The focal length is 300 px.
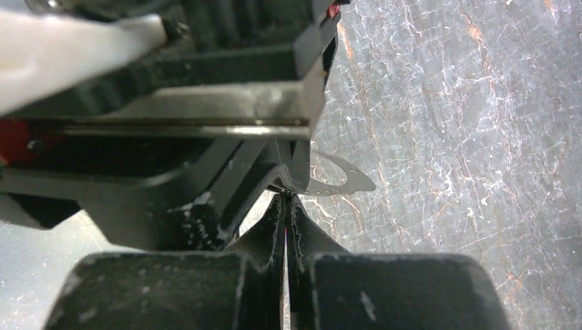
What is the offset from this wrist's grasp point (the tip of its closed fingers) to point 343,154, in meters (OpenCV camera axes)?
(0.076, -0.033, 0.259)

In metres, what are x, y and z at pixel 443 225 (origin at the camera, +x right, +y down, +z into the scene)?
(0.220, 0.084, 0.421)

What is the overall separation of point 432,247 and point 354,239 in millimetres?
113

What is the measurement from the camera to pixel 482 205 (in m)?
0.42

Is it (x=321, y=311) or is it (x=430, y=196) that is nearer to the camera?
(x=321, y=311)

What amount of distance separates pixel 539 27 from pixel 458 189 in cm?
23.7

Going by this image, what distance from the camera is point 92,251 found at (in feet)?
1.37

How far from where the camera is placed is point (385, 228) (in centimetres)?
42.1

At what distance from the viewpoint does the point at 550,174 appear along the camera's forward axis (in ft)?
1.35

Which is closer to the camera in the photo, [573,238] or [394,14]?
[394,14]

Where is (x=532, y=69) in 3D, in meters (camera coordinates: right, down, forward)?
(0.327, -0.129, 0.396)

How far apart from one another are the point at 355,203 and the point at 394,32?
235mm

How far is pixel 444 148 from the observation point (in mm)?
408

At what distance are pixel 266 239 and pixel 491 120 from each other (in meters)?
0.43

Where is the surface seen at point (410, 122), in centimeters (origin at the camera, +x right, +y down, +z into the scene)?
(16.4, -5.9, 40.4)

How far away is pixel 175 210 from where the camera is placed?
54mm

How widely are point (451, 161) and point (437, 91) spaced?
0.323ft

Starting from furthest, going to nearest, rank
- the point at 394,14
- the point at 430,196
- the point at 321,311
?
the point at 430,196 → the point at 394,14 → the point at 321,311

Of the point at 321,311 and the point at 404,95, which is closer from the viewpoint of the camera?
the point at 321,311

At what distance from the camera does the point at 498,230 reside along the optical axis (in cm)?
42.2

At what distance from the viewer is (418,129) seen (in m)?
0.41

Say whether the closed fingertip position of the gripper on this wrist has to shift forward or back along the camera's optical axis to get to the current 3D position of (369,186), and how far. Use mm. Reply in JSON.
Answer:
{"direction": "forward", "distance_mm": 264}

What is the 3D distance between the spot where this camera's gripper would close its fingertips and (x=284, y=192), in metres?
0.01

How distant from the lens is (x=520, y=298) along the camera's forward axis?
1.426 feet

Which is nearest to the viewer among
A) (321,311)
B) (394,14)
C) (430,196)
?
(321,311)

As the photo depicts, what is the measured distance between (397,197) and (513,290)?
227mm

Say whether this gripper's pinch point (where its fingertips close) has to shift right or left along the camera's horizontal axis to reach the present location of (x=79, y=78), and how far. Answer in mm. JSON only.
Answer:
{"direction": "left", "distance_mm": 29}
